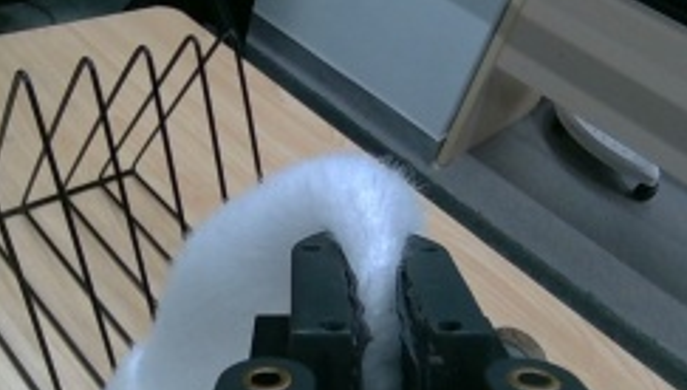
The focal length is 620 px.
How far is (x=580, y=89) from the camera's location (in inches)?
55.66

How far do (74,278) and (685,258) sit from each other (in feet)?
5.552

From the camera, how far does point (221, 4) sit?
5.154ft

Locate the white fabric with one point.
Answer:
(281, 235)

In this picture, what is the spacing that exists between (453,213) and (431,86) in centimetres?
33.8

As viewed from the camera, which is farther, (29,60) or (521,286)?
(29,60)

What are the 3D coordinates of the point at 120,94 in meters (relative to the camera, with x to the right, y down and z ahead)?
(-0.211, -0.094, 0.578)

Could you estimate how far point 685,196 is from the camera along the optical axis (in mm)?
1935

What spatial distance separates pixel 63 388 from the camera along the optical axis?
34.7cm

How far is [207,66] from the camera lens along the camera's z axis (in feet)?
2.158

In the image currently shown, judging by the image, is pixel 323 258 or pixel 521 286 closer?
pixel 323 258

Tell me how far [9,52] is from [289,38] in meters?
1.359

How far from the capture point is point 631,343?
138.9cm

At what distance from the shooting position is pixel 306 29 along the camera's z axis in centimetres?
183.8

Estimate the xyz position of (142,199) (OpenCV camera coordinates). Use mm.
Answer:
(-161, 4, 485)

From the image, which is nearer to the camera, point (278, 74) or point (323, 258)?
point (323, 258)

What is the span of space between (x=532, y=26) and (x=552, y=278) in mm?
582

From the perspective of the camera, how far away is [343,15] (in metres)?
1.732
